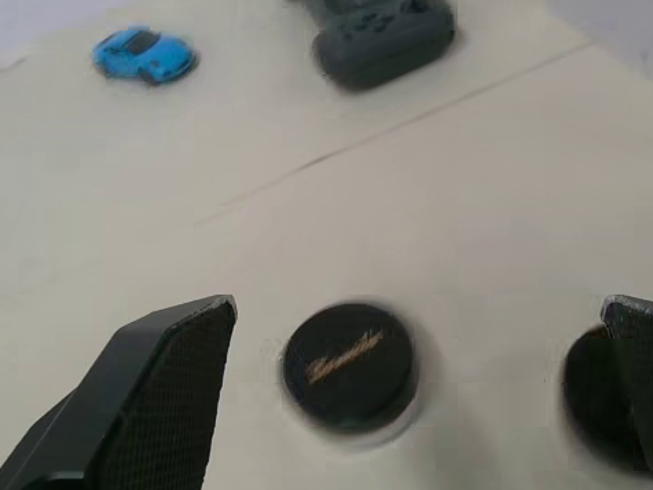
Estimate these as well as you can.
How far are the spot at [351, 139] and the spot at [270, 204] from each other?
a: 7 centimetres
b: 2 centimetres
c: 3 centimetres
a

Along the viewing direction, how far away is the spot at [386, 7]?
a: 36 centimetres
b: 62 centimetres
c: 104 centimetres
a

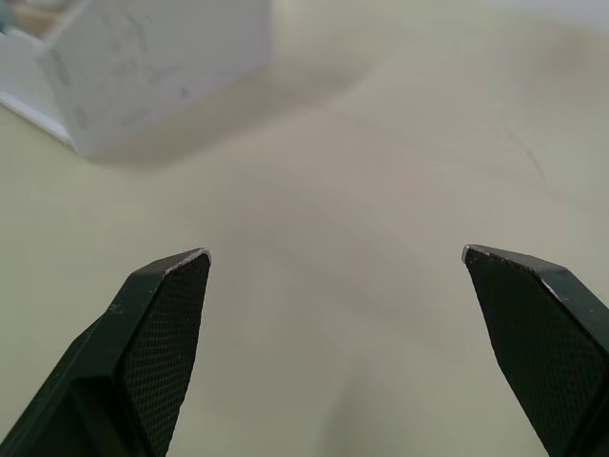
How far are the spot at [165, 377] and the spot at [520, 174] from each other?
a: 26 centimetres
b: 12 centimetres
a

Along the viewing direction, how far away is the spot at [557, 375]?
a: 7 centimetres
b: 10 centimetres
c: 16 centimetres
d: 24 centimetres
a

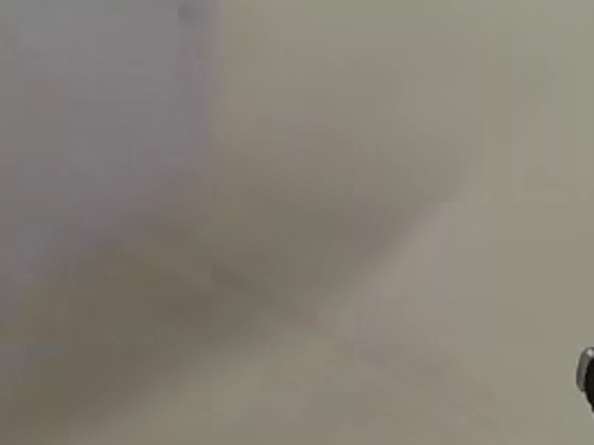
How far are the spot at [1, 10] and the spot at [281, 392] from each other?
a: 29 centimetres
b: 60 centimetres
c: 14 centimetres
c

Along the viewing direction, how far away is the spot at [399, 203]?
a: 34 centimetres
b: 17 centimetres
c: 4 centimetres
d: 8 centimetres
a

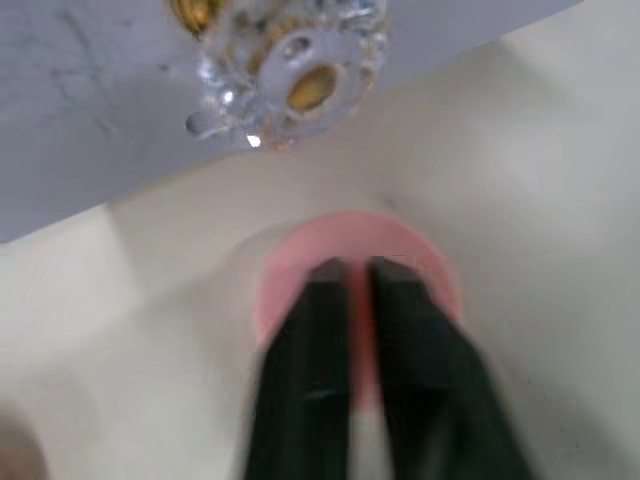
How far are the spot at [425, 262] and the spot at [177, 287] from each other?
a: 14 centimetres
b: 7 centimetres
b

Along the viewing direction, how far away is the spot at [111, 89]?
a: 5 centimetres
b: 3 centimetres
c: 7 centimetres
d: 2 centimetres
c

